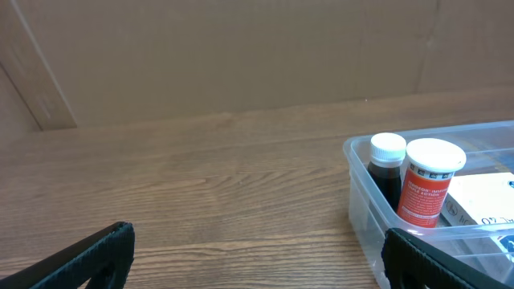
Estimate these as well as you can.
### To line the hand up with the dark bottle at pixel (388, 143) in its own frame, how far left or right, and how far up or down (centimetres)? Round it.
12 centimetres right, 3 centimetres down

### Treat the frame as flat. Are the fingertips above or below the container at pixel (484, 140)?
Below

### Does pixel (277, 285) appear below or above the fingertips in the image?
Below

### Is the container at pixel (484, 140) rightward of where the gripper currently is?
Yes

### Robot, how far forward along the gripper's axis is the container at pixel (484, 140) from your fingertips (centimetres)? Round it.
About 18 centimetres

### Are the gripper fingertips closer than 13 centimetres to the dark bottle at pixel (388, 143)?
No

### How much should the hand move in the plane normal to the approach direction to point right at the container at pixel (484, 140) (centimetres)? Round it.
24 centimetres right, 4 centimetres down

